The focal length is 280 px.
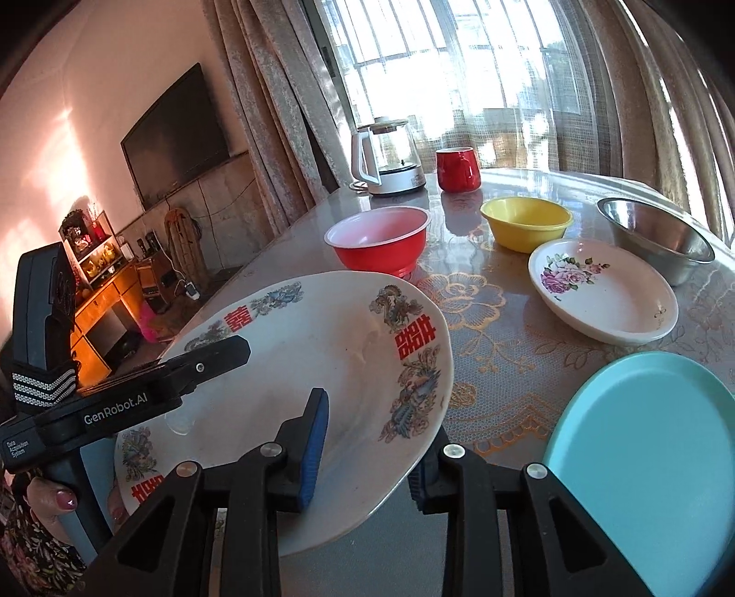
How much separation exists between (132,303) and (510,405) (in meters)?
2.812

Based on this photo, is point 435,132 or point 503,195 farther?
point 435,132

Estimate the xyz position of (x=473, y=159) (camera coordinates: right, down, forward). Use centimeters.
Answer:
(21.7, -31.1, 45.0)

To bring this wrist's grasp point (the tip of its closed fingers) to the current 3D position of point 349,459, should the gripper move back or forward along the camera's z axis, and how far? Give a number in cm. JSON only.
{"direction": "back", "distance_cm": 2.6}

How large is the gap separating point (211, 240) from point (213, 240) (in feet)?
0.084

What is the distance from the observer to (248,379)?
176mm

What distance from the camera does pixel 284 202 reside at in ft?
3.734

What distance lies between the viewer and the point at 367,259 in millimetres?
261

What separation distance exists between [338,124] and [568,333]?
3.343 feet

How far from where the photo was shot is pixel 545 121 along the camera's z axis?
2.108 feet

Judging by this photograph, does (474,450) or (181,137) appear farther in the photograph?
(181,137)

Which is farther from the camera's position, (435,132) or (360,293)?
(435,132)

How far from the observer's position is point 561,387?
14.3cm

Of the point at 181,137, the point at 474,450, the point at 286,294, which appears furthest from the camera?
the point at 181,137

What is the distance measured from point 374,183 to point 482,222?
0.887 feet

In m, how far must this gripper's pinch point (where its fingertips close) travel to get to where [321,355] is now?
0.050

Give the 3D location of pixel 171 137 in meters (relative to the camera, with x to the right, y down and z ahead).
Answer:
(-1.087, -1.051, 1.086)

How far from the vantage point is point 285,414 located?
0.490 ft

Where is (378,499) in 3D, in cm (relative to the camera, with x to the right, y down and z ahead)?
(0.5, 5.2, 7.0)

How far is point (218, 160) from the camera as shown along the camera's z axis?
1144 millimetres

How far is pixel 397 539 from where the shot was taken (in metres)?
0.105

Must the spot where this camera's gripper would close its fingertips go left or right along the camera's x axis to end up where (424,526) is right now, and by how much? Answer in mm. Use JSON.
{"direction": "right", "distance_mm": 30}

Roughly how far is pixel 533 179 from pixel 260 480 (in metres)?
0.712

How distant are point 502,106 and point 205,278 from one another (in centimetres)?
182.6

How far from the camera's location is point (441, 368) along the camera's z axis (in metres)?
0.101

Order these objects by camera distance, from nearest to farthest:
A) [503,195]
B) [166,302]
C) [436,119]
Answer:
[503,195]
[436,119]
[166,302]

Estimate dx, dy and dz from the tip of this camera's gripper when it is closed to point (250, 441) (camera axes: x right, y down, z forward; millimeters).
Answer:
(-65, 33, 13)
